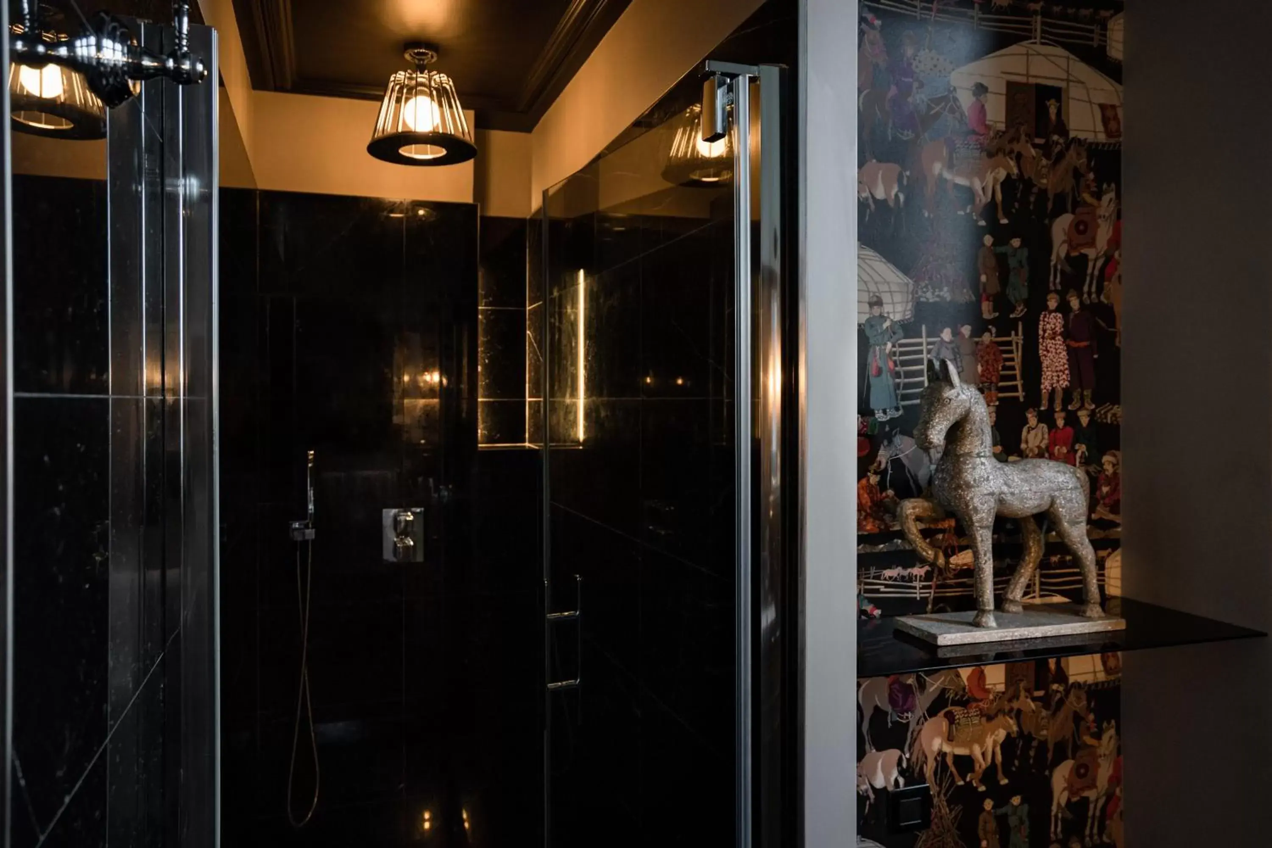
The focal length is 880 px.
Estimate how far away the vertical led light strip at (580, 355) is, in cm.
171.5
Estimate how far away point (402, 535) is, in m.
2.568
